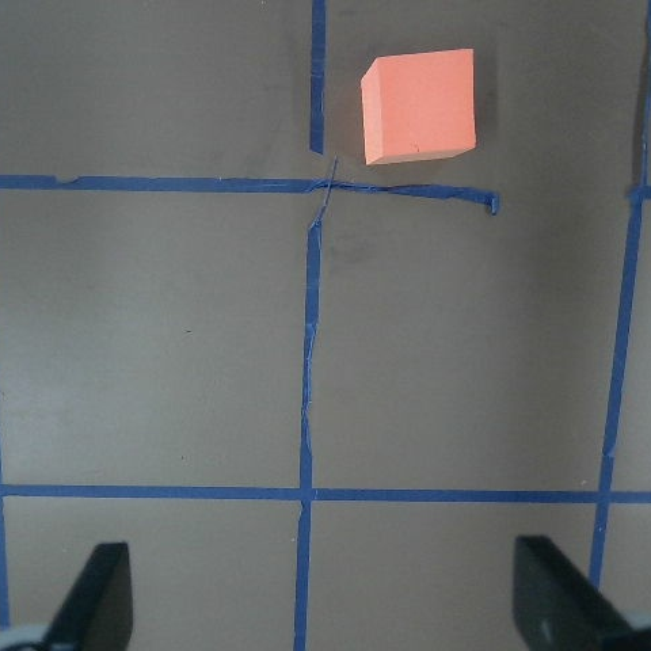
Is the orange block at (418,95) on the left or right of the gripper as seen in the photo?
right
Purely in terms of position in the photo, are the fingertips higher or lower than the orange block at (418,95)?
lower
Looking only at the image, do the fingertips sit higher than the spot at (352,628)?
yes
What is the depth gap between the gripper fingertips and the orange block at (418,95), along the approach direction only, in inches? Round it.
roughly 10 inches
